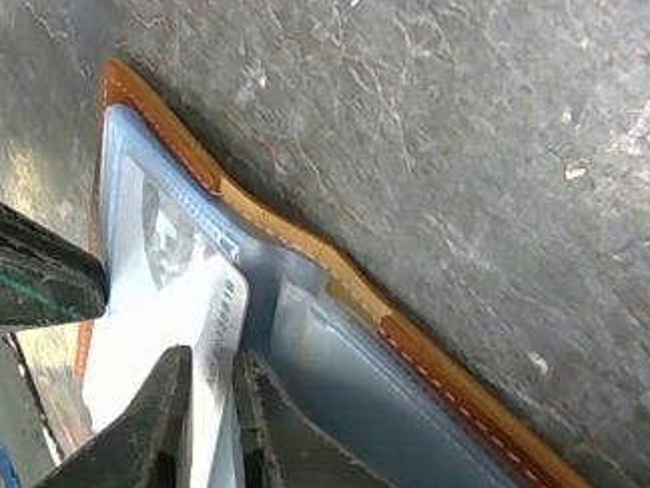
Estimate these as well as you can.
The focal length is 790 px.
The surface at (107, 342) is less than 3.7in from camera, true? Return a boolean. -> False
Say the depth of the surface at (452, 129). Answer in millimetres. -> 114mm
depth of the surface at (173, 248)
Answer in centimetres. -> 16.1cm
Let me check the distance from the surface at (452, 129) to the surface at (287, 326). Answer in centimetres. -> 4.8cm
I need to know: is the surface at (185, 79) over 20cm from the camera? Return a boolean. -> False
